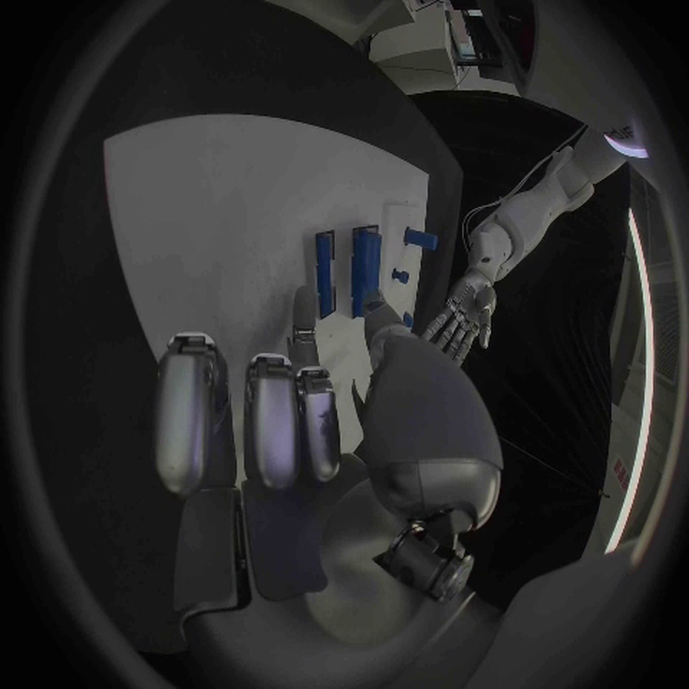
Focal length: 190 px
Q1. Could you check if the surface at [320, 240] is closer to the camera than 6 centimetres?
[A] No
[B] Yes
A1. [A]

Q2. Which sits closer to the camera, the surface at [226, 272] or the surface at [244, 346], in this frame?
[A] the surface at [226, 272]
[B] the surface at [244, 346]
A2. [A]

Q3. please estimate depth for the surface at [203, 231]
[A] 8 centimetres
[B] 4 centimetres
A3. [A]

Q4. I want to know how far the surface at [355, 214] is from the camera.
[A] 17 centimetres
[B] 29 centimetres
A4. [A]

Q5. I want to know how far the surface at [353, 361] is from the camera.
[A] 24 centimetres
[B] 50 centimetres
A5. [A]

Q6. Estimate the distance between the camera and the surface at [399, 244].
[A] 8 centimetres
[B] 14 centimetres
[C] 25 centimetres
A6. [C]

